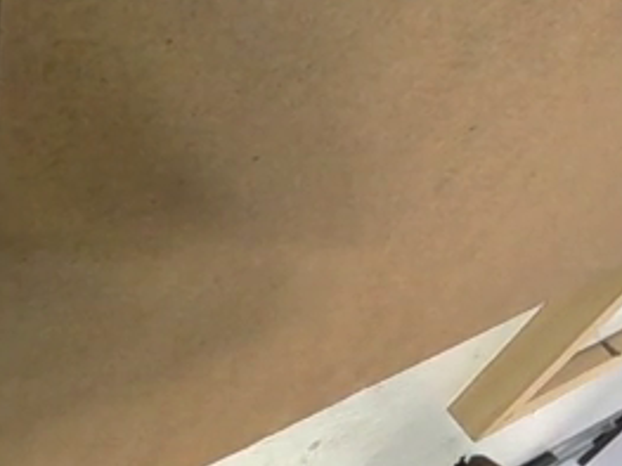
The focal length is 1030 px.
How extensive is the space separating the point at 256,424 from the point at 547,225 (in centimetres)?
7.8

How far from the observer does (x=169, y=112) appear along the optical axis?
4.32 inches

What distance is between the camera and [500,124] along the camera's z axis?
16.9 cm

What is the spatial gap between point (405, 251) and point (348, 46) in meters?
0.07

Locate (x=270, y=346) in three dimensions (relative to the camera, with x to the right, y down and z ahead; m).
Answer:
(-0.007, 0.020, 0.181)

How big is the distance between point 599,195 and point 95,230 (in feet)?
0.49

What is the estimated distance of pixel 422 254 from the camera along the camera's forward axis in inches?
7.62

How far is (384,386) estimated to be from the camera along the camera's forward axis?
0.27 meters

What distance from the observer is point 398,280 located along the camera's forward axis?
0.20 meters

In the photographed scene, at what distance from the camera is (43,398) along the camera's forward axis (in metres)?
0.14

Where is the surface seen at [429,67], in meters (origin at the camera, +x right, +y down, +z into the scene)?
(0.015, -0.021, 0.139)

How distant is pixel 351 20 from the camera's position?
118 mm

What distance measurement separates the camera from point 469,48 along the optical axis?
142 mm

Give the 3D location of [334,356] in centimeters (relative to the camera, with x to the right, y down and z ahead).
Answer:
(0.5, 2.5, 20.6)

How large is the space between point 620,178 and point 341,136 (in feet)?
0.39

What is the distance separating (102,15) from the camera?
0.305 feet
